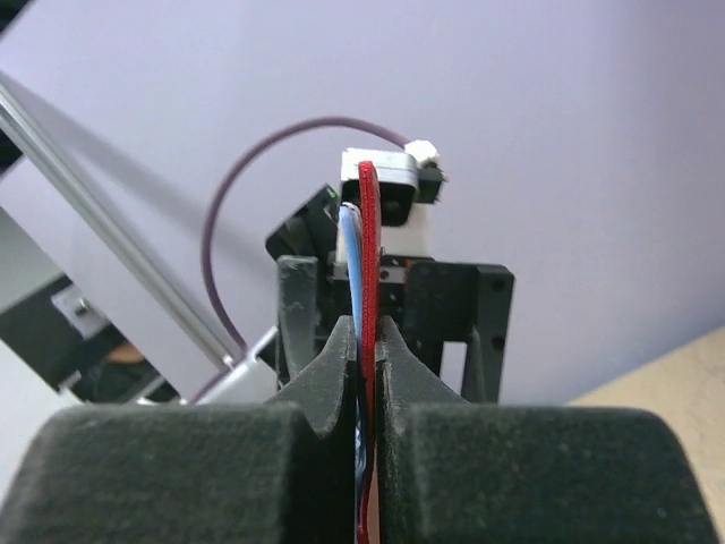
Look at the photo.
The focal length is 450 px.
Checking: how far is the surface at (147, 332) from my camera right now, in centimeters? approximately 99.5 cm
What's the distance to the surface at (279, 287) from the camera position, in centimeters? approximately 24.4 cm
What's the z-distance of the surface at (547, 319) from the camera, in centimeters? approximately 69.7 cm
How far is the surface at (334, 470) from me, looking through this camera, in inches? approximately 2.0 in
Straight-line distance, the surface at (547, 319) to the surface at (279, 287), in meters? approximately 0.563 m
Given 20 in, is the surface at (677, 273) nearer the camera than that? nope
